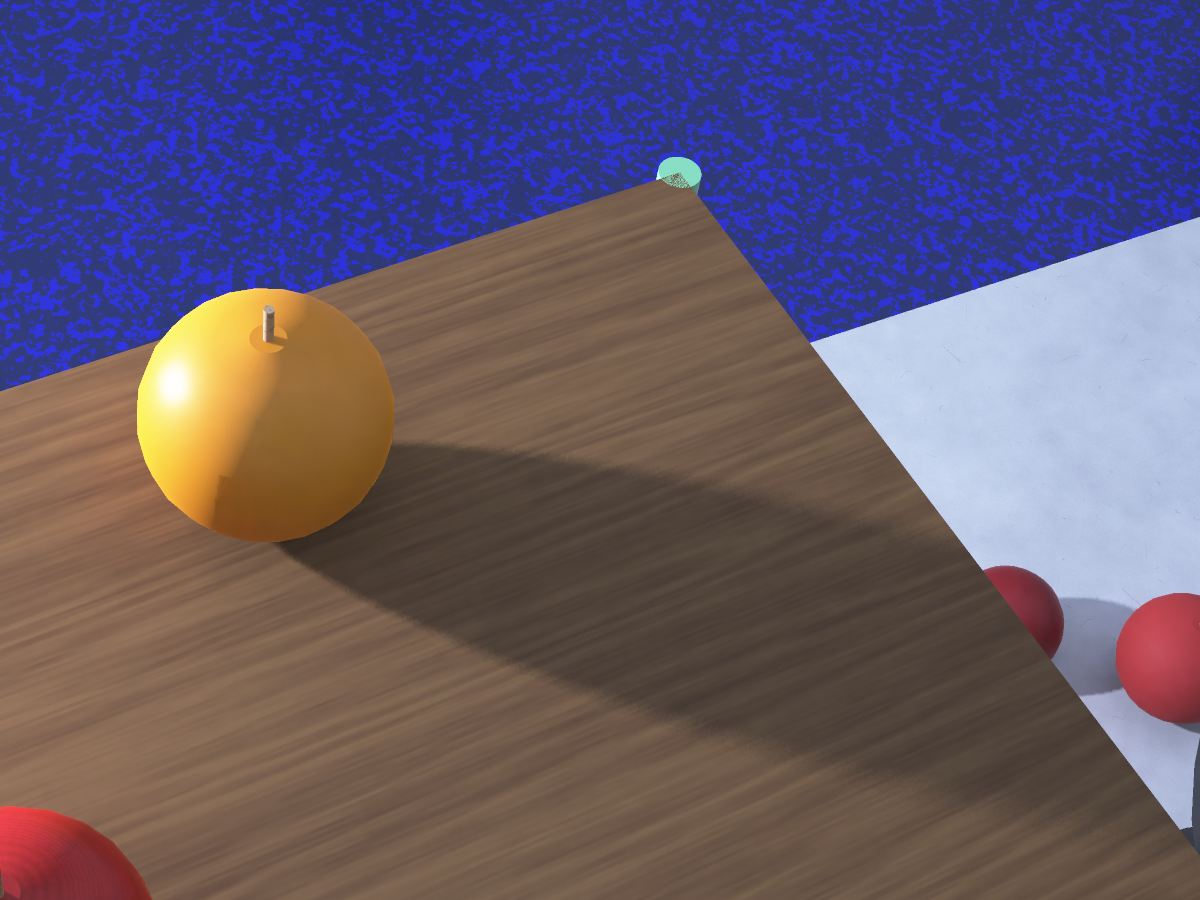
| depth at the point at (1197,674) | 115 cm |
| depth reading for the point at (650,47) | 279 cm |
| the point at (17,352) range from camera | 239 cm |
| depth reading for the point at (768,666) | 58 cm |
